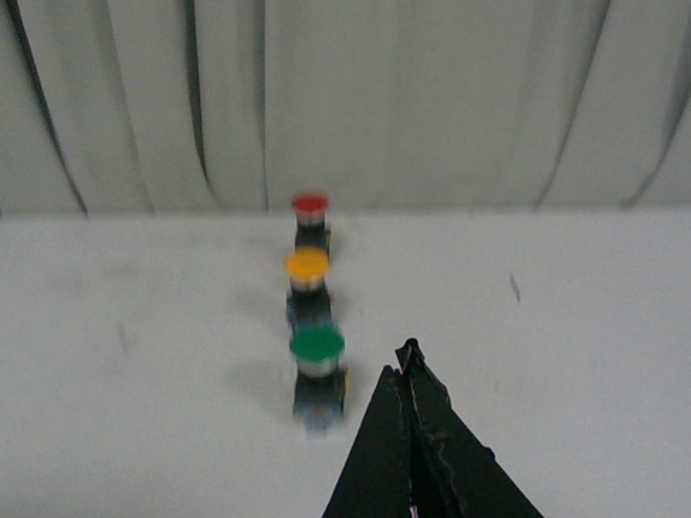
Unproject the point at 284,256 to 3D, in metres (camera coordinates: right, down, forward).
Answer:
(-0.066, -0.003, 0.613)

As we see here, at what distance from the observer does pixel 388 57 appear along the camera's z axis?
0.57 metres

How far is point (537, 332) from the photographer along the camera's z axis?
1.681ft

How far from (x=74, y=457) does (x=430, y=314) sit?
0.32 m

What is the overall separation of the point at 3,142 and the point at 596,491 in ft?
2.20

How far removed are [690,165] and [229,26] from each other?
0.54 m

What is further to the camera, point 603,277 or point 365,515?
point 603,277

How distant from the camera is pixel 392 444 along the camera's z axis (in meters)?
0.08

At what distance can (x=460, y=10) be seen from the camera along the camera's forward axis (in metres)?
0.54

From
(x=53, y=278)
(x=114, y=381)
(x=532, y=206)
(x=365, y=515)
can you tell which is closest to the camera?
(x=365, y=515)

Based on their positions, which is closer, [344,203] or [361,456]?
[361,456]

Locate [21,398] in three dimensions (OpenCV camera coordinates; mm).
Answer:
(-259, 112, 445)

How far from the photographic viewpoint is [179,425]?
16.67 inches

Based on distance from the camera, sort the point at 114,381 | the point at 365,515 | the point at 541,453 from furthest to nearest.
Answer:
the point at 114,381 > the point at 541,453 > the point at 365,515

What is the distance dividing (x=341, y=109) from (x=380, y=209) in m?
0.14

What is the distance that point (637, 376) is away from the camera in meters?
0.47

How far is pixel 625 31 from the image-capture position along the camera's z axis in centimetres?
55.0

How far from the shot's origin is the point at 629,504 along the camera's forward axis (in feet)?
1.22

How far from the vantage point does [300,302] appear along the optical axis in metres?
0.48

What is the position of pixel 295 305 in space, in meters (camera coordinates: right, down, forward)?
(-0.042, 0.040, 0.483)

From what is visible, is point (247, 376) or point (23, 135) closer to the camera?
point (247, 376)

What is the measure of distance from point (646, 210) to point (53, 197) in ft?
2.39

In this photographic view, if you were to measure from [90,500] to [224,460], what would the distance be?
91 mm
